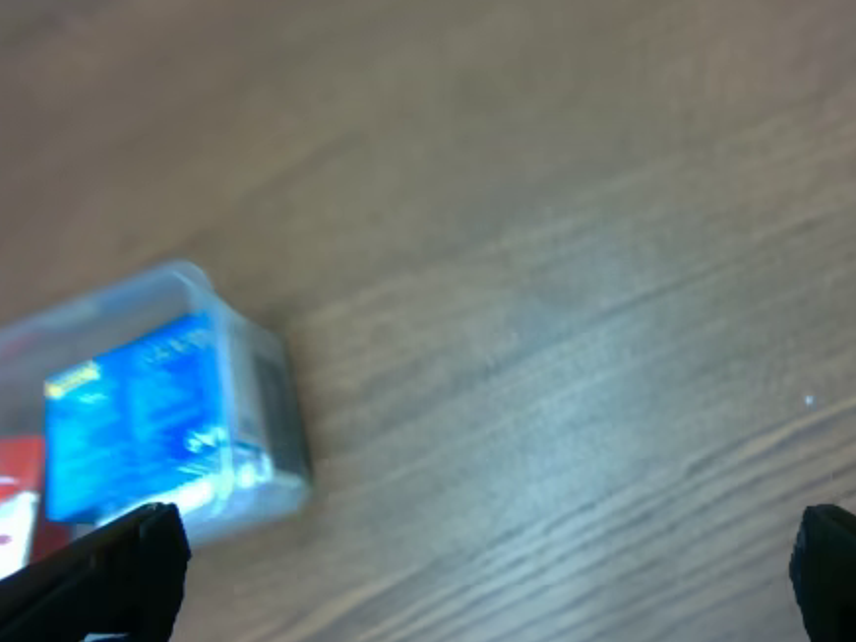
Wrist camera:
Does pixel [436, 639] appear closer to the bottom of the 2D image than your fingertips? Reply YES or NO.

YES.

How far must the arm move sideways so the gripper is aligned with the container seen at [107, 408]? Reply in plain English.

The TCP must translate sideways to align with the container, by 20.1 centimetres left.

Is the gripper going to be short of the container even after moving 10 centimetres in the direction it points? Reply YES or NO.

YES

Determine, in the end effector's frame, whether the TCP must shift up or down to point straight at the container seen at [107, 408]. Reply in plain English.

In the gripper frame, the vertical direction toward the container seen at [107, 408] is down.

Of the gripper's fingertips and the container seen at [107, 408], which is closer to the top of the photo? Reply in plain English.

The container seen at [107, 408] is nearer the top of the photo than the gripper's fingertips.

